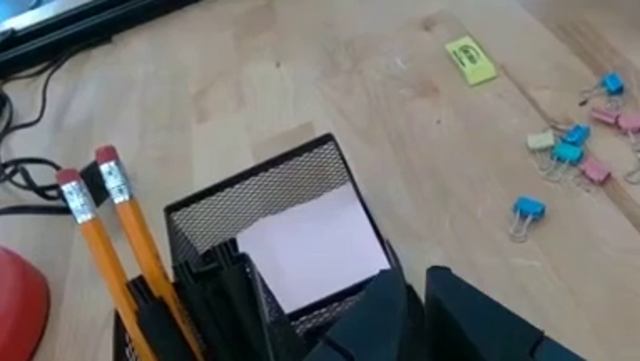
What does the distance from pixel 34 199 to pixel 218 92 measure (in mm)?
170

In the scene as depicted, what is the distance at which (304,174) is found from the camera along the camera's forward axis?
32.1 cm

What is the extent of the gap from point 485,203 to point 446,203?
0.022 metres

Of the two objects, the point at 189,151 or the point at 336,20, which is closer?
the point at 189,151

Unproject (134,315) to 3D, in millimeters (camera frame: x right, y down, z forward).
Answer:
(-61, 45, 182)

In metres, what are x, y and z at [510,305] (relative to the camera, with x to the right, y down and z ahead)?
(0.094, 0.061, 0.259)

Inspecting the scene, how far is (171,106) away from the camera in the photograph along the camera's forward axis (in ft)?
1.576

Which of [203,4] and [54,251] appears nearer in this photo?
[54,251]

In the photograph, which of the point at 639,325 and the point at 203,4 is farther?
the point at 203,4

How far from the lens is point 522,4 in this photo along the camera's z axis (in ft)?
1.387

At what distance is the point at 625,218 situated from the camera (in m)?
0.270

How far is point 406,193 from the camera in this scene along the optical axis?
0.329 m

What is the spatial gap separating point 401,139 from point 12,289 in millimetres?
263

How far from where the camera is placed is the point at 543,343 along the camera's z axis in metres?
0.069

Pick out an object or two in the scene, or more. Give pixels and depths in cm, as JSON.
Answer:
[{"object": "pink notepad", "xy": [311, 254], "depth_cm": 30.5}]

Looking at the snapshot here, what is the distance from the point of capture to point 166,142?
0.447 m

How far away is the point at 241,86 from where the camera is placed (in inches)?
18.49

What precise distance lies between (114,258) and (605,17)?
368 mm
